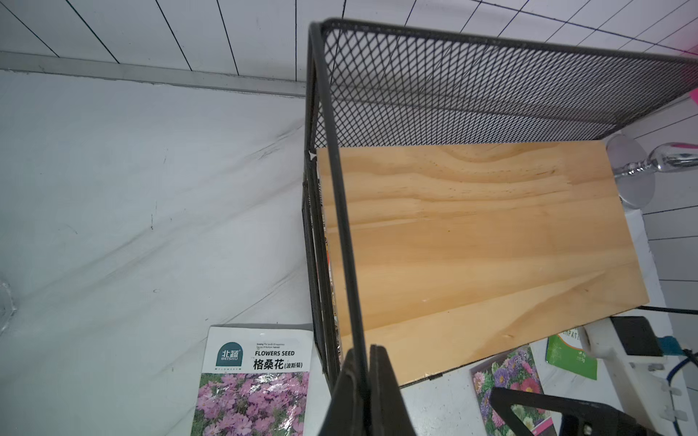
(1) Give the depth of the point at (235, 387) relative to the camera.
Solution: 26.4 cm
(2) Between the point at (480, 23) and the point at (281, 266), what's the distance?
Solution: 38.4 cm
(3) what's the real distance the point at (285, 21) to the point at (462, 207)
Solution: 27.3 cm
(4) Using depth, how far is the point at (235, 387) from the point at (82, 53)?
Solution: 39.8 cm
